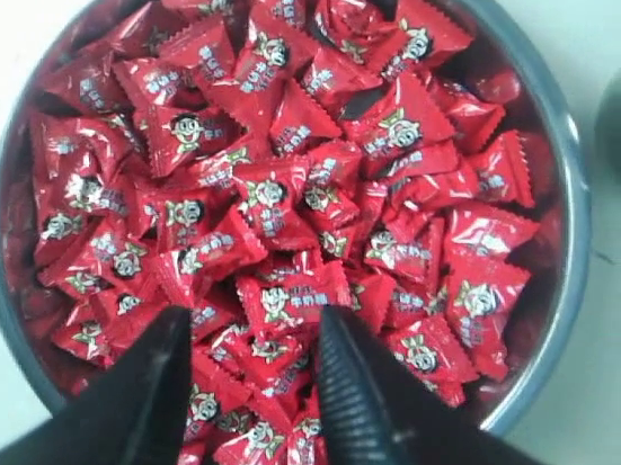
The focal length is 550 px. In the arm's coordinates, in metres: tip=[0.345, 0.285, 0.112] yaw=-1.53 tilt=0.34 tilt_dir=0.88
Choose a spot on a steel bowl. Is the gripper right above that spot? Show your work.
Steel bowl: at (502, 52)
Spot straight below the gripper: (321, 242)
Gap right in the picture: about 0.060 m
Gap up in the picture: about 0.074 m
Picture right, in the arm's axes = (cos(yaw), sin(yaw)) = (cos(-1.53), sin(-1.53)) = (0.041, -0.999)
Picture up, in the arm's axes = (-sin(yaw), cos(yaw)) = (0.999, 0.041)
Move = gap right * picture right + gap up * picture up = 0.060 * (0.041, -0.999) + 0.074 * (0.999, 0.041) = (0.076, -0.057) m
Goal = tip + move = (0.345, 0.285) + (0.076, -0.057) = (0.421, 0.228) m
Distance to move = sqrt(0.076^2 + (-0.057)^2) = 0.095 m
Lined up (within 0.02 m)? 0.095 >= 0.02, so no
